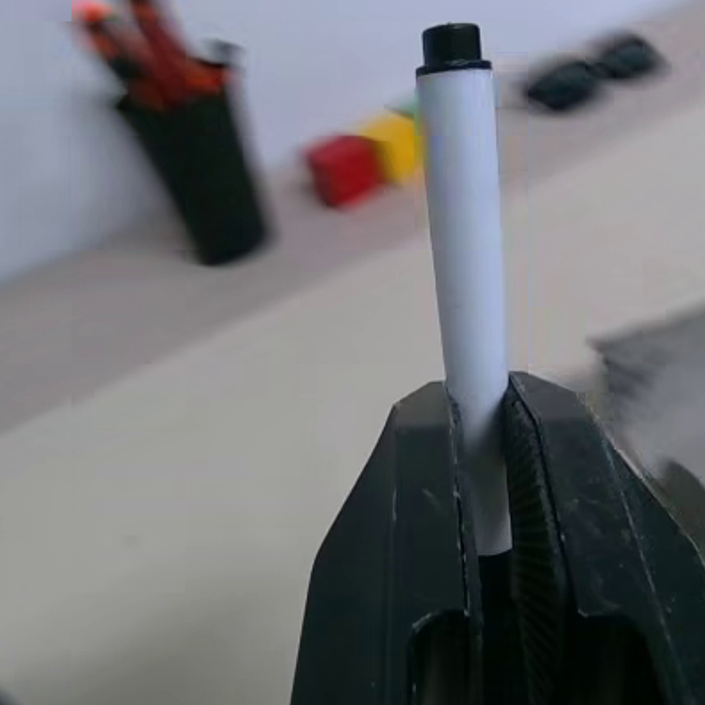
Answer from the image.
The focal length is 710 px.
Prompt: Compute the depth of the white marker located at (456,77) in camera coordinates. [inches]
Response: 3.3 inches

